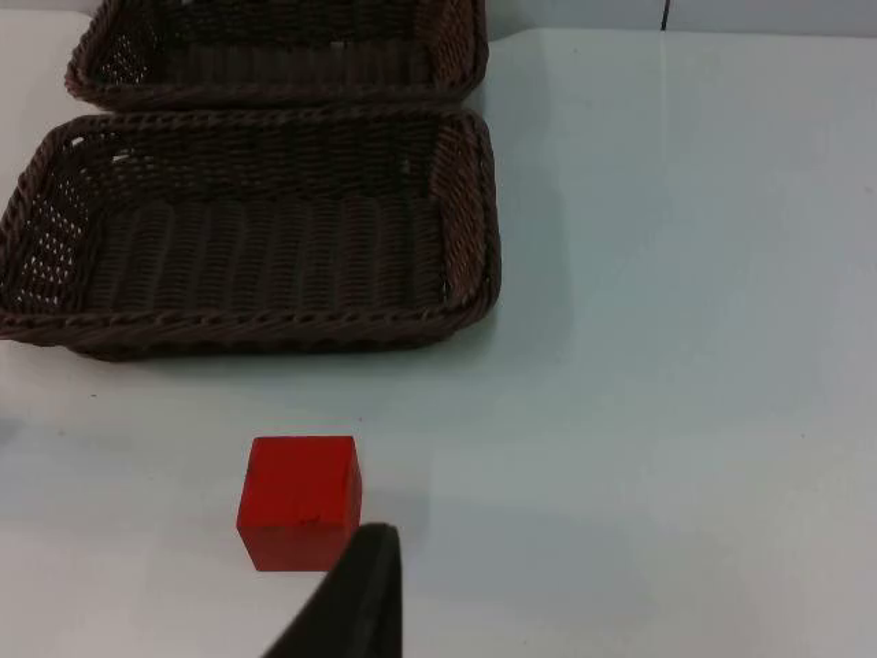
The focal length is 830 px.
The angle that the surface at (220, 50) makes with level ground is 4°.
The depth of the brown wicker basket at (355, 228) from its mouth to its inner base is 5 cm.
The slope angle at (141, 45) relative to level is 75°.
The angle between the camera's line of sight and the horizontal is 49°.
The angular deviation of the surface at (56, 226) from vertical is 19°.
